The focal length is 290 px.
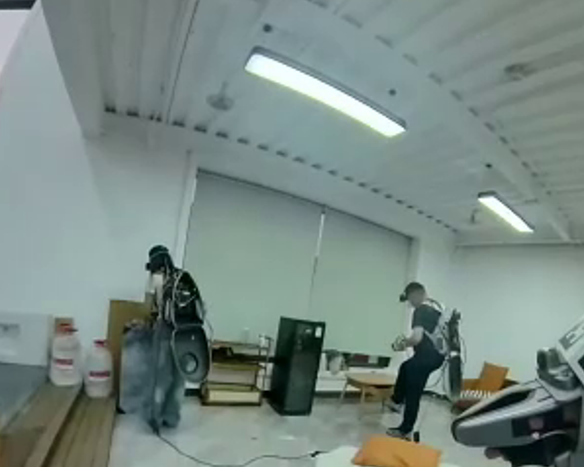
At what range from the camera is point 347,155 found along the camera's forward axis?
11.714ft

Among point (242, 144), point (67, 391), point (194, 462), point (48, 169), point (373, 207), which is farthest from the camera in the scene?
point (373, 207)

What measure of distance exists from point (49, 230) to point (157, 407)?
2.06 m

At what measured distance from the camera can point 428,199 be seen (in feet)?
14.03

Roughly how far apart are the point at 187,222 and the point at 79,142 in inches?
56.41

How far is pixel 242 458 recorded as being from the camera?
1.67 meters

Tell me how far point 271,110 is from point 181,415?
9.805 feet

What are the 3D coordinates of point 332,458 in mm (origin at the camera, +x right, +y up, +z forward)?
(295, -1378, 1496)

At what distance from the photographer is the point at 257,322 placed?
3415mm

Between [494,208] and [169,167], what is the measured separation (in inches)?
138.26

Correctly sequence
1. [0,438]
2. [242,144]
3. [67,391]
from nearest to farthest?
[0,438], [67,391], [242,144]

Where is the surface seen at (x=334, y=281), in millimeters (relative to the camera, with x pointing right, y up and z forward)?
(587, -642, 4079)

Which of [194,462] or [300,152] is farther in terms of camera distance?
[300,152]

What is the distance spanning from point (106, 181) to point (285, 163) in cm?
204.5

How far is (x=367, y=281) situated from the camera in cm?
437.0

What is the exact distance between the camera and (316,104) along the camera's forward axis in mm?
2732

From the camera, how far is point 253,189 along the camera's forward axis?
12.265 feet

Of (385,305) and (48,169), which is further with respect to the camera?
(385,305)

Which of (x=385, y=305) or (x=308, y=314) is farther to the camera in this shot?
(x=385, y=305)

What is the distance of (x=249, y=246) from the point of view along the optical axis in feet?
11.71

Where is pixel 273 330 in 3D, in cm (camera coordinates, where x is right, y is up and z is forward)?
(-22.0, -117.8, 349.9)

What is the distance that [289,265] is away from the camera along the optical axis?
378.0cm

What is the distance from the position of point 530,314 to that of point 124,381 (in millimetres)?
5486
